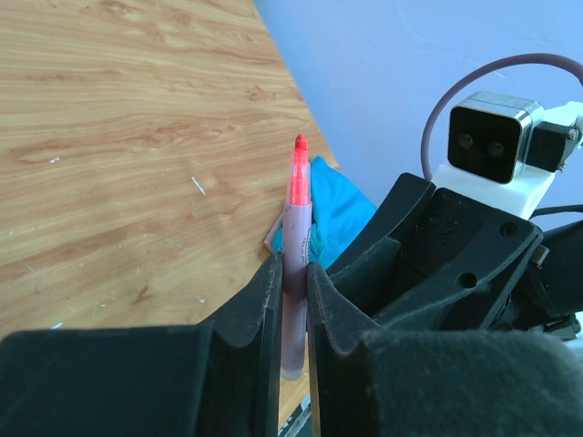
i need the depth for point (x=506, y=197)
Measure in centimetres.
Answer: about 19.2 cm
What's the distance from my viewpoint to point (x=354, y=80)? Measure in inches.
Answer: about 29.3 in
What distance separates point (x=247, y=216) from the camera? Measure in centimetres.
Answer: about 48.8 cm
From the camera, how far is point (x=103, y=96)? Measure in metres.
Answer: about 0.391 m
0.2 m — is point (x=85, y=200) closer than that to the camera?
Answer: no
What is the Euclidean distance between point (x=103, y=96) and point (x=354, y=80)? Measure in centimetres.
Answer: about 51.3 cm
